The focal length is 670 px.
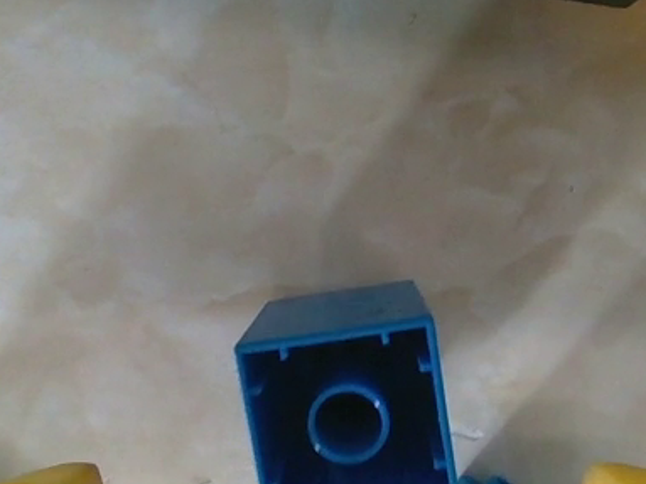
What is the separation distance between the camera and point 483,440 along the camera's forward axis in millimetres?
147

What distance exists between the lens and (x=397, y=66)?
140 millimetres

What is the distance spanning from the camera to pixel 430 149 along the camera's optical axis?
141mm

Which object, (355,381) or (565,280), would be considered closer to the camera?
(355,381)

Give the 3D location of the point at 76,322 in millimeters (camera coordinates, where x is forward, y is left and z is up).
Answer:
(149, 55, -18)

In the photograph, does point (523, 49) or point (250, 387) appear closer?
point (250, 387)

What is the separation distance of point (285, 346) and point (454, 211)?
5.6 cm

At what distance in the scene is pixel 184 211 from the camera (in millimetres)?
145

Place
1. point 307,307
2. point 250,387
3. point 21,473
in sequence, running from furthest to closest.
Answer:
point 21,473 → point 307,307 → point 250,387

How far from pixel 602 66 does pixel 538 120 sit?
0.02 m

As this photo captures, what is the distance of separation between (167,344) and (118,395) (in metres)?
0.02

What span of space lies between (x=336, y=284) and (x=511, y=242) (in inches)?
1.54

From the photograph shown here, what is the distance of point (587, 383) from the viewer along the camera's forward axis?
145mm

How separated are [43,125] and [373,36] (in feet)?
0.24

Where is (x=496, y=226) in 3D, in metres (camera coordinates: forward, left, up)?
(0.142, -0.037, 0.003)

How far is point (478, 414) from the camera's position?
146mm

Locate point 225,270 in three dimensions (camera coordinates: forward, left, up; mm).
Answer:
(146, 21, -6)

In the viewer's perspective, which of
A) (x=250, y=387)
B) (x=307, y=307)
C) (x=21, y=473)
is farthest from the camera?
(x=21, y=473)

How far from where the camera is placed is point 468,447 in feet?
0.48

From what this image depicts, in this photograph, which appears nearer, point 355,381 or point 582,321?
point 355,381

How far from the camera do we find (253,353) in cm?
10.8

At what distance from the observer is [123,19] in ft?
0.47

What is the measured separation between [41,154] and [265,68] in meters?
0.05
